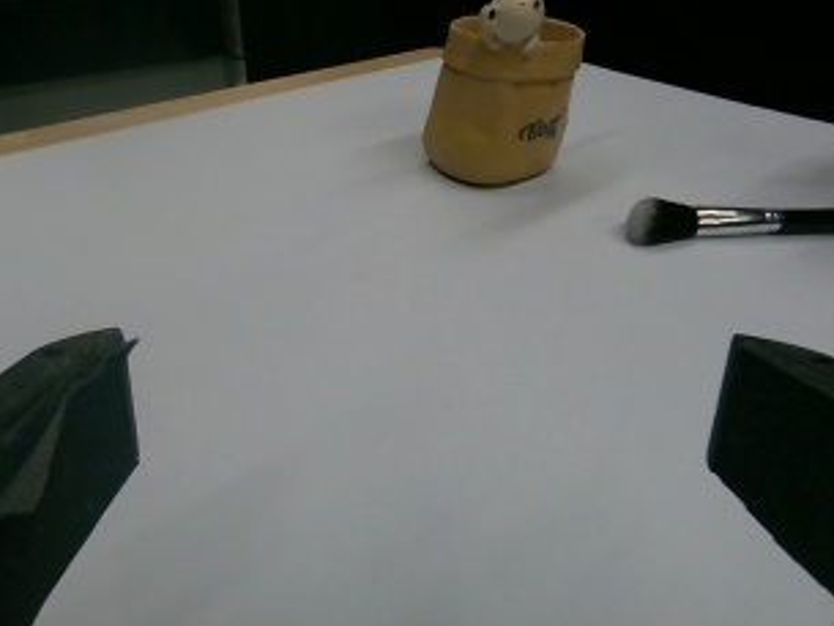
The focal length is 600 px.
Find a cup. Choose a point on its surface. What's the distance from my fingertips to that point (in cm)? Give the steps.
Where the fingertips would meet: pixel (412, 362), depth ≈ 11.4 cm
Cup: pixel (499, 107), depth ≈ 31.5 cm
Ahead = object depth − fingertip depth = 31.5 − 11.4 = 20.1 cm
Right of the fingertips ≈ 6.3 cm
Down from the fingertips ≈ -12.2 cm
Distance = √(ahead² + right² + down²) = √(20.1² + 6.3² + (-12.2)²) = 24.3 cm
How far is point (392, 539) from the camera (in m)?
0.165
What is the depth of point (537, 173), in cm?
35.2
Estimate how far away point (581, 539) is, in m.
0.167
